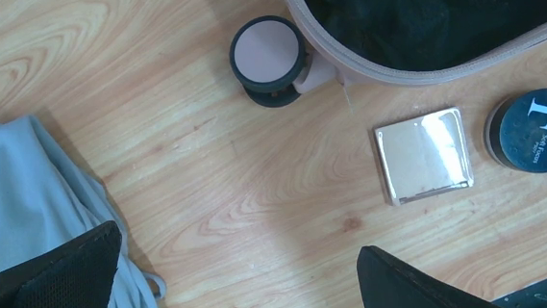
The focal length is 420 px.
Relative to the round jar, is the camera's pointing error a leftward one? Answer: yes
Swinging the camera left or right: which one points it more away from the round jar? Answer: left
